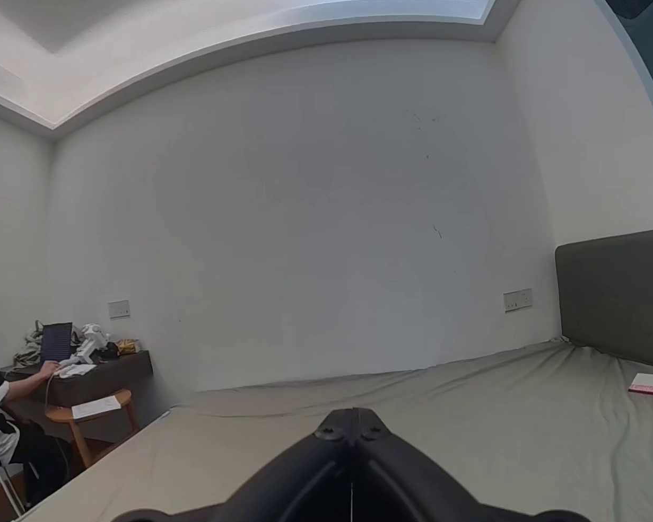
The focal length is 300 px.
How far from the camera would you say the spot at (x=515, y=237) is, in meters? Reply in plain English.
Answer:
I'd estimate 1.35 metres.
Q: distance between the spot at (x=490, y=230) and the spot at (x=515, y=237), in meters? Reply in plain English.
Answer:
Somewhere around 0.15 metres.
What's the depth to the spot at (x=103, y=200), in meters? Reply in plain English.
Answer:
Somewhere near 1.57 metres.
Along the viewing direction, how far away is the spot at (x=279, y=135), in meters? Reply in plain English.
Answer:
1.49 metres or so.
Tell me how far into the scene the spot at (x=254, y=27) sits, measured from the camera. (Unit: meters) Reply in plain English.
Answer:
Its depth is about 1.44 metres.
